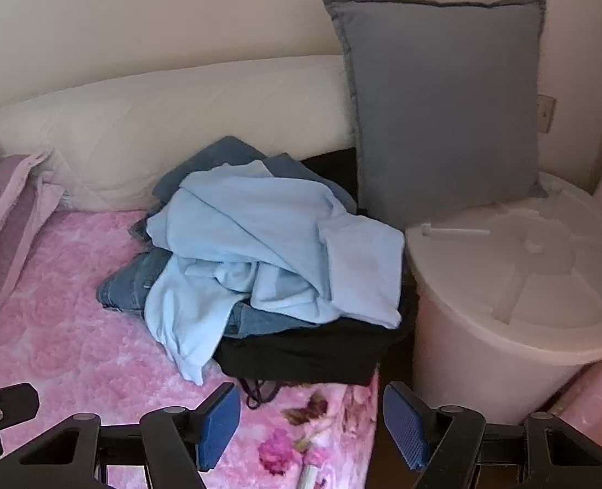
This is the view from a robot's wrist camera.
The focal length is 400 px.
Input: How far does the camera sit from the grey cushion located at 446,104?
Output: 61.1 cm
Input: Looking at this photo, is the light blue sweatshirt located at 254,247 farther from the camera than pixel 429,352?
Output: no
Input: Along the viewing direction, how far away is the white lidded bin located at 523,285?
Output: 59.9 cm
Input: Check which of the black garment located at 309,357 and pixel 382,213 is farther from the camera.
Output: pixel 382,213
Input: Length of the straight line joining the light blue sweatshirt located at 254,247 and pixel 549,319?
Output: 46.7 cm
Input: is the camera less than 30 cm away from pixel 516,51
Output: no
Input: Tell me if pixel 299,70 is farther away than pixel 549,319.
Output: yes
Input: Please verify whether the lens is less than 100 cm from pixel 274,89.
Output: yes
